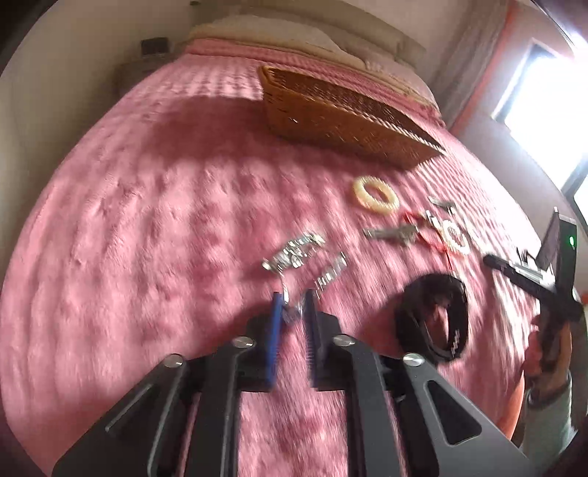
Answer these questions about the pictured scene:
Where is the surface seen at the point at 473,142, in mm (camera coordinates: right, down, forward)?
(1663, -933, 1452)

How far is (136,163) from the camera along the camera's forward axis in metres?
0.157

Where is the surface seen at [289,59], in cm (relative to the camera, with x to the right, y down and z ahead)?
(-2.3, -80.3, 75.3)

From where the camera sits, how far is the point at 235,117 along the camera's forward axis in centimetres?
25.1

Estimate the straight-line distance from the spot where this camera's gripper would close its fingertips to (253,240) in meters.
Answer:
0.048

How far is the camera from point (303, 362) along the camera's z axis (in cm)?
10.8

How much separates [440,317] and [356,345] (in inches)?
5.08

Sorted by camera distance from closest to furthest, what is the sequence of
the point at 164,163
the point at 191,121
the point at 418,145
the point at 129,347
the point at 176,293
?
the point at 129,347
the point at 176,293
the point at 164,163
the point at 191,121
the point at 418,145

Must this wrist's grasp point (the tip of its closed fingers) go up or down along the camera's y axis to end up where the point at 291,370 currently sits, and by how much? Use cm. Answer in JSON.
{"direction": "down", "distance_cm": 3.1}

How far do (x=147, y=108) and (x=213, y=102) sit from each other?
100 millimetres

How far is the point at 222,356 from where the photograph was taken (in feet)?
0.229

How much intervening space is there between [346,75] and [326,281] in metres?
1.156

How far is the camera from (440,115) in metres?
1.258

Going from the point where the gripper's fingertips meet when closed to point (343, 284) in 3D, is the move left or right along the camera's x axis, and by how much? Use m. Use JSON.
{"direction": "right", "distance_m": 0.033}

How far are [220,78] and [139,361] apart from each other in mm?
502

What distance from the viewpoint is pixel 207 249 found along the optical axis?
13.2 centimetres

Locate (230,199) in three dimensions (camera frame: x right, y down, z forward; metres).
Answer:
(-0.048, -0.032, 0.162)

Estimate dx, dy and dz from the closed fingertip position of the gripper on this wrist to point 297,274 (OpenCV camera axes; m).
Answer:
(0.002, -0.015, 0.011)

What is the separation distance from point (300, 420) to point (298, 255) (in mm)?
103

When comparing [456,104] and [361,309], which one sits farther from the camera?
[456,104]

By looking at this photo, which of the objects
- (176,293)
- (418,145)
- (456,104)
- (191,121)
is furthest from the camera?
(456,104)

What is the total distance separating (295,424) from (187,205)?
0.153 metres

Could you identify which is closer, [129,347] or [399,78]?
[129,347]

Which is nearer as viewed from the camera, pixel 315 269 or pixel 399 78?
pixel 315 269

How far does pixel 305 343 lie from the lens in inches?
4.54

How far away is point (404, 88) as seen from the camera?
3.560 feet

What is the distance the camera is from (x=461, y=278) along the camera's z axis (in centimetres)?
19.5
